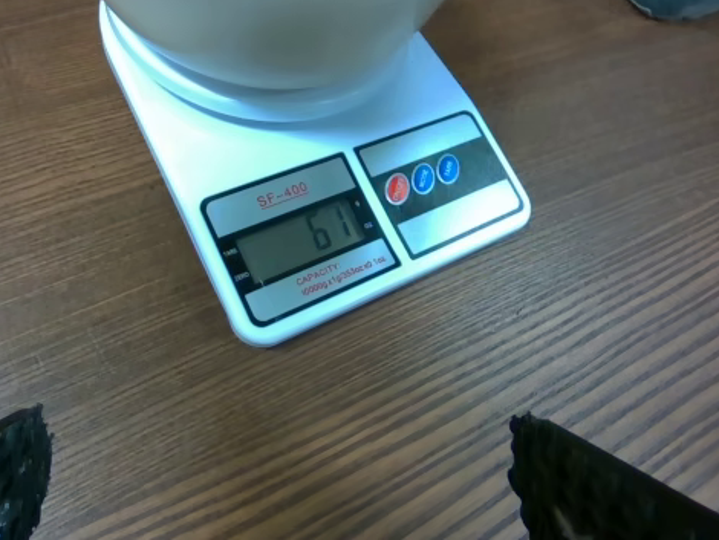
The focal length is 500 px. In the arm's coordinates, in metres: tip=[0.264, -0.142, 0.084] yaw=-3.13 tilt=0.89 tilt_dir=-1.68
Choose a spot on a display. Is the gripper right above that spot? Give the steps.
Display: at (318, 231)
Going straight down, the gripper lands at: (248, 464)
Offset right in the image ≈ 0.023 m
Offset up in the image ≈ 0.089 m
Image right, in the arm's axes = (cos(yaw), sin(yaw)) = (cos(-3.13), sin(-3.13)) = (-1.000, -0.012)
Image up, in the arm's axes = (-sin(yaw), cos(yaw)) = (0.012, -1.000)
Move = offset right × image right + offset up × image up = 0.023 × (-1.000, -0.012) + 0.089 × (0.012, -1.000) = (-0.022, -0.089) m
New position = tip + move = (0.264, -0.142) + (-0.022, -0.089) = (0.242, -0.231) m
Distance to move = √((-0.022)² + (-0.089)²) = 0.092 m
Lined up (within 0.02 m)? 0.092 ≥ 0.02, so no
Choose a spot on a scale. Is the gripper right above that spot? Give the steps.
Scale: at (343, 182)
Going straight down, the gripper lands at: (248, 464)
Offset right in the image ≈ 0.033 m
Offset up in the image ≈ 0.112 m
Image right, in the arm's axes = (cos(yaw), sin(yaw)) = (cos(-3.13), sin(-3.13)) = (-1.000, -0.012)
Image up, in the arm's axes = (-sin(yaw), cos(yaw)) = (0.012, -1.000)
Move = offset right × image right + offset up × image up = 0.033 × (-1.000, -0.012) + 0.112 × (0.012, -1.000) = (-0.032, -0.112) m
New position = tip + move = (0.264, -0.142) + (-0.032, -0.112) = (0.232, -0.254) m
Distance to move = √((-0.032)² + (-0.112)²) = 0.116 m
Lined up (within 0.02 m)? 0.116 ≥ 0.02, so no
